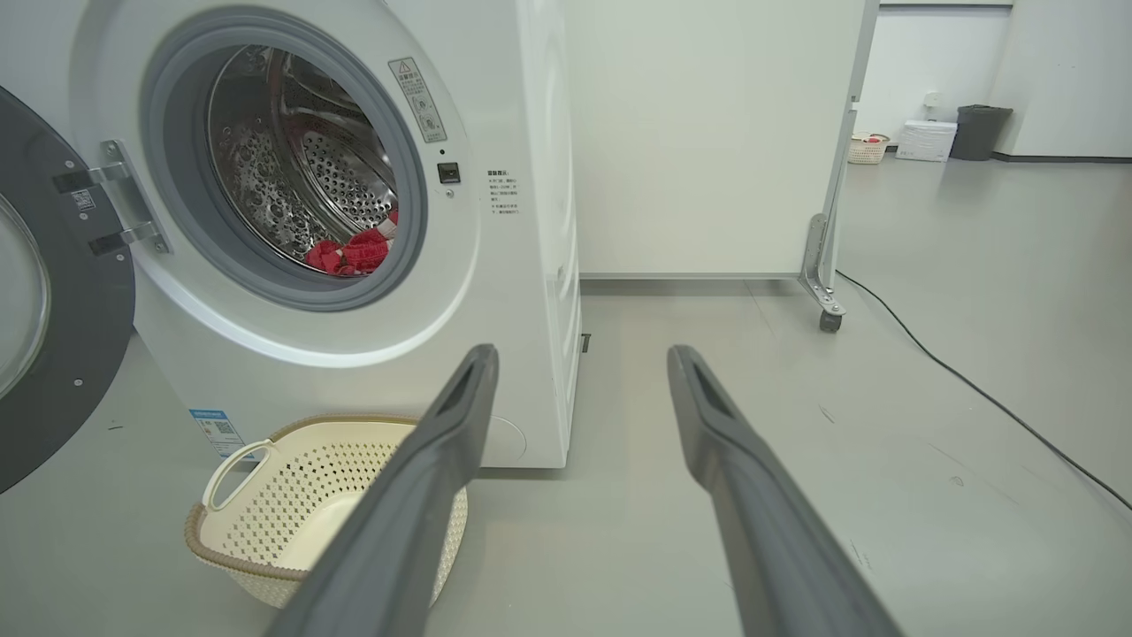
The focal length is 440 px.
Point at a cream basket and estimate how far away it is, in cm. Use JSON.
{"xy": [261, 533], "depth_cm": 54.8}
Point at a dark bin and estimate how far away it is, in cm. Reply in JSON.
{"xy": [980, 118], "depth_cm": 238.9}
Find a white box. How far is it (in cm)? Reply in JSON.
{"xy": [929, 135], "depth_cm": 259.3}
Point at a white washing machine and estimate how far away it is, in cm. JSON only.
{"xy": [280, 126], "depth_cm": 78.9}
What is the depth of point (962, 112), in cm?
245.1
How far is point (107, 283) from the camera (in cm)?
46.7
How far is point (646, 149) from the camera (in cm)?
98.5
